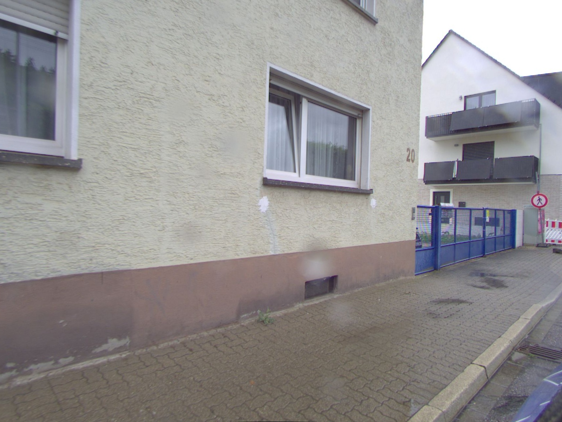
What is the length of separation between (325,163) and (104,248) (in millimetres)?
3929

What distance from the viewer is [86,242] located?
2.87 meters

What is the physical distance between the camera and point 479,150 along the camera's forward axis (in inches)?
847

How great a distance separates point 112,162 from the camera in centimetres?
304

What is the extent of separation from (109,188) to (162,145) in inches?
25.5

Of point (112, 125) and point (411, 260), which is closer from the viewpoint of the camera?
point (112, 125)

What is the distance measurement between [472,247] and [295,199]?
7.94m

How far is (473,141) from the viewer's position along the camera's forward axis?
856 inches

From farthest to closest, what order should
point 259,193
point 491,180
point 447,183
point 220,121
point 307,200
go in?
1. point 447,183
2. point 491,180
3. point 307,200
4. point 259,193
5. point 220,121

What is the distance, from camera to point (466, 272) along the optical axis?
8.30 meters

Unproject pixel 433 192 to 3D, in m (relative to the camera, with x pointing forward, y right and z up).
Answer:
(23.33, 10.16, 1.16)

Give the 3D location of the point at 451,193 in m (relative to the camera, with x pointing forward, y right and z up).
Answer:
(22.60, 10.98, 1.07)

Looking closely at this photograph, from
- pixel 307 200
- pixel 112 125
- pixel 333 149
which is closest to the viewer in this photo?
pixel 112 125

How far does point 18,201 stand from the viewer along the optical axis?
2.56m

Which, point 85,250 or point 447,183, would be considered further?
point 447,183

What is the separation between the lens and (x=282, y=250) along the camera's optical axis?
4.54m

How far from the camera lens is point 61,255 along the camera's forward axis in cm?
274

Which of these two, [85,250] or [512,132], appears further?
[512,132]

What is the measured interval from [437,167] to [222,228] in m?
20.8

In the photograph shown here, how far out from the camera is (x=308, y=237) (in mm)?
4948

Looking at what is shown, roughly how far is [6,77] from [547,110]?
23.6m

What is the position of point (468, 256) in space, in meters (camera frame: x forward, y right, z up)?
(10.16, 5.39, -1.27)

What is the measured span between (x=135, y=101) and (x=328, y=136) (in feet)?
12.0
